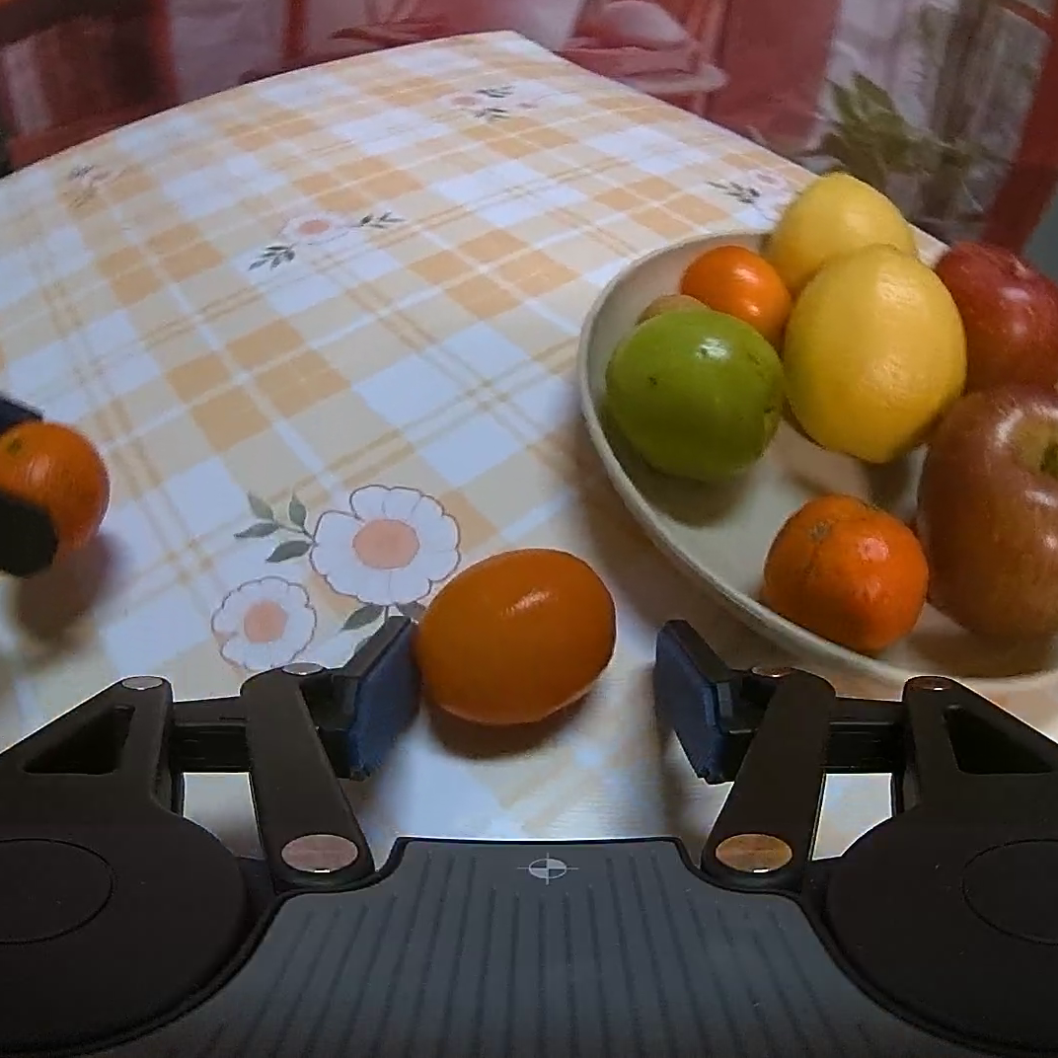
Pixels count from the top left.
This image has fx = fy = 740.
Which vertical direction in the frame gets the green fruit at (690, 383) over to the orange at (844, 566)?
Answer:
down
Does the green fruit at (690, 383) span less than 7 cm in width?
Answer:
yes
In this wrist photo, which way must the green fruit at (690, 383) be shifted sideways to sit at the horizontal centre?
Answer:
left
For horizontal centring in the photo, must the orange at (844, 566) travel left or right?
Answer:
left
